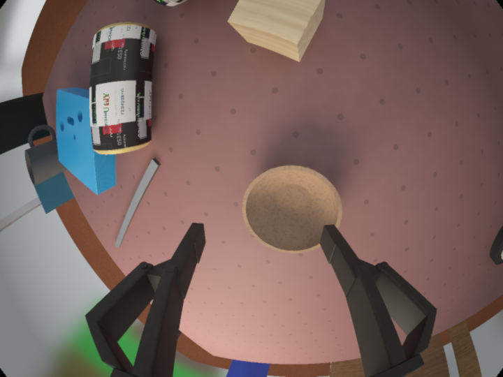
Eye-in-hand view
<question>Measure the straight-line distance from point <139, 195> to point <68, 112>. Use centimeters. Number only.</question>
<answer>17.0</answer>
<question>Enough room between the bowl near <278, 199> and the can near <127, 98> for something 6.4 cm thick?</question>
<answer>Yep.</answer>
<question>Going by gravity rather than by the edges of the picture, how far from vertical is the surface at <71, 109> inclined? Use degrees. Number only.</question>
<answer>90</answer>
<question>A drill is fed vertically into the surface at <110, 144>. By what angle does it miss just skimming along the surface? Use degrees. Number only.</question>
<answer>58</answer>
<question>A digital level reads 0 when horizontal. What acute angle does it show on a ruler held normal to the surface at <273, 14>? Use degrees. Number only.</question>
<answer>90</answer>
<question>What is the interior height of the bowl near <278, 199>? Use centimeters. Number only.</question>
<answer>2.6</answer>
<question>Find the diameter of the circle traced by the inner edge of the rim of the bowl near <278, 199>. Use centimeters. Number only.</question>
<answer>7.7</answer>
